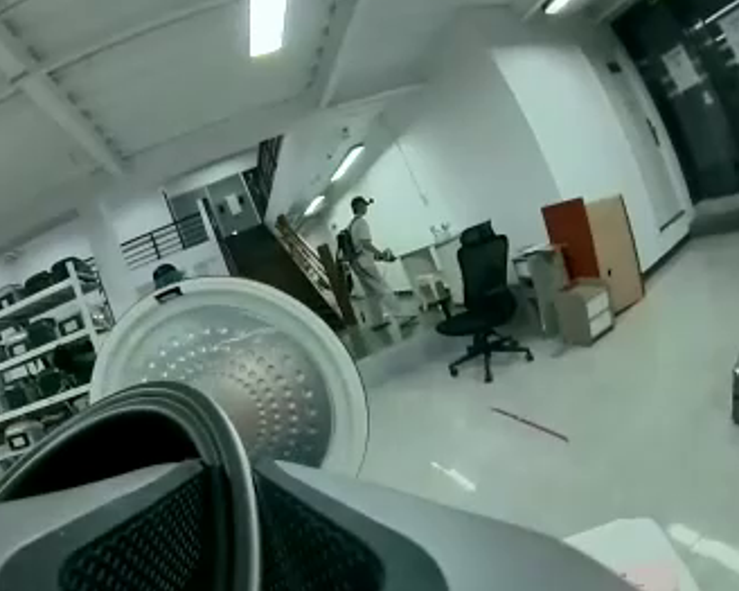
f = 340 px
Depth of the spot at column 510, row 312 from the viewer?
2.83 m.
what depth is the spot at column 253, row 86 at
2.55 m.
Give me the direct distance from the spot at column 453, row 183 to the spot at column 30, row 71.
3.88 m.
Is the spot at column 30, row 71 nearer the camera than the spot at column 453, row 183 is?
Yes.
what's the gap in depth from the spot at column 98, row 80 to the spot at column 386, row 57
1.56 m.
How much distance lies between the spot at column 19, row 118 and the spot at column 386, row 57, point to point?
3.16 m.
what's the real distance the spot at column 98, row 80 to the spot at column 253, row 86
1.35 m.
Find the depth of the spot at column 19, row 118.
1.26 m.
